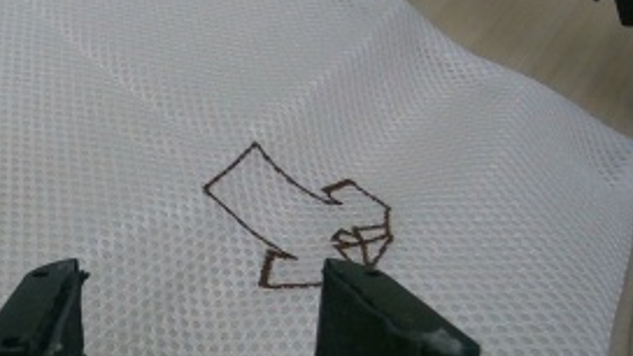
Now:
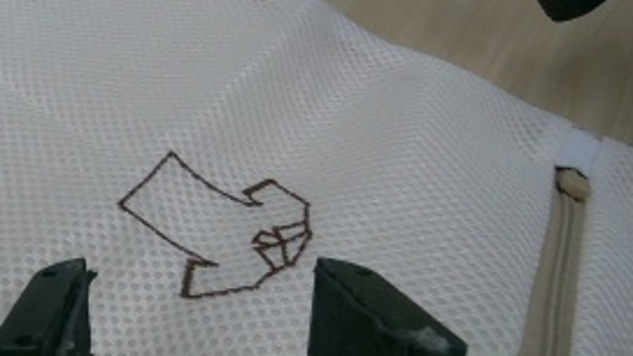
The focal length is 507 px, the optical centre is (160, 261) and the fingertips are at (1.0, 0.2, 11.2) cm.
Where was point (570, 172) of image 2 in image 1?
out of view
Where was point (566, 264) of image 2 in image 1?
out of view
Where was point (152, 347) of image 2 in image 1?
[229, 331]
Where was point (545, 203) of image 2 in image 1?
[629, 231]
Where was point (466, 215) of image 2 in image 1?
[549, 235]
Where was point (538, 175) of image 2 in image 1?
[621, 203]
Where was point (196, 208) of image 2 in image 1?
[276, 200]
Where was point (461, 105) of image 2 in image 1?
[545, 125]
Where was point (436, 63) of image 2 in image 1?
[521, 80]
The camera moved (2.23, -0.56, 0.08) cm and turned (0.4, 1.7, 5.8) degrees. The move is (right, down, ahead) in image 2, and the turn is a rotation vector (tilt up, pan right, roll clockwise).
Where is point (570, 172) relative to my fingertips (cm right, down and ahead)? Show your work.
In image 1: out of view, so can't triangulate
Depth ≈ 21.2 cm
Right of the camera ≈ 17.4 cm
Down from the camera ≈ -3.8 cm
From the fingertips = (right, down, depth) - fingertips = (17.4, -3.8, 21.2) - (1.0, 0.2, 11.2) = (16.4, -4.0, 10.0) cm
Between the fingers? no
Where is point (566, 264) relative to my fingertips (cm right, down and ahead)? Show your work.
In image 1: out of view, so can't triangulate
Depth ≈ 18.7 cm
Right of the camera ≈ 15.2 cm
Down from the camera ≈ 0.1 cm
From the fingertips = (right, down, depth) - fingertips = (15.2, 0.1, 18.7) - (1.0, 0.2, 11.2) = (14.2, -0.1, 7.5) cm
Between the fingers? no
